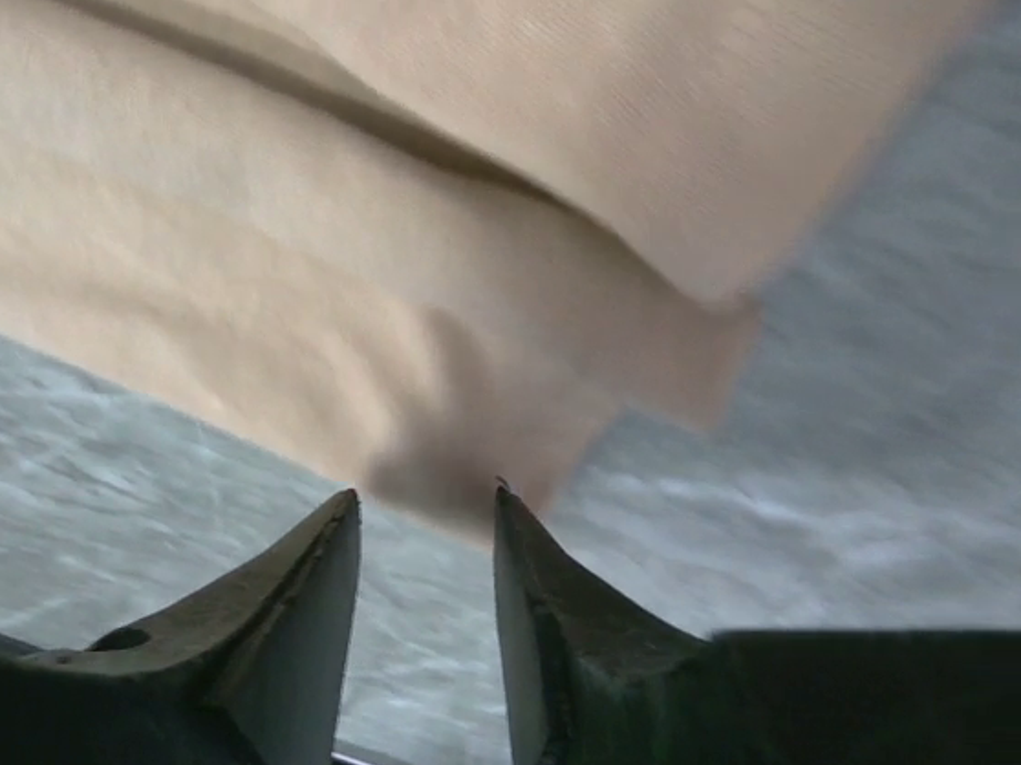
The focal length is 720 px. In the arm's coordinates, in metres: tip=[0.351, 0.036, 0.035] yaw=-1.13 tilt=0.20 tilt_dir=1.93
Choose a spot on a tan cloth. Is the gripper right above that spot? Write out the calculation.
Tan cloth: pixel (75, 185)
Going straight down, the gripper lands at: (442, 444)
Gap right in the image ≈ -0.070 m
Gap up in the image ≈ 0.053 m
Image right, in the arm's axes = (cos(yaw), sin(yaw)) = (cos(-1.13), sin(-1.13)) = (0.427, -0.904)
Image up, in the arm's axes = (-sin(yaw), cos(yaw)) = (0.904, 0.427)
Move = gap right × image right + gap up × image up = -0.070 × (0.427, -0.904) + 0.053 × (0.904, 0.427) = (0.018, 0.086) m
Goal = tip + move = (0.351, 0.036) + (0.018, 0.086) = (0.369, 0.122) m
Distance to move = √(0.018² + 0.086²) = 0.088 m
Lined up (within 0.02 m)? 0.088 ≥ 0.02, so no
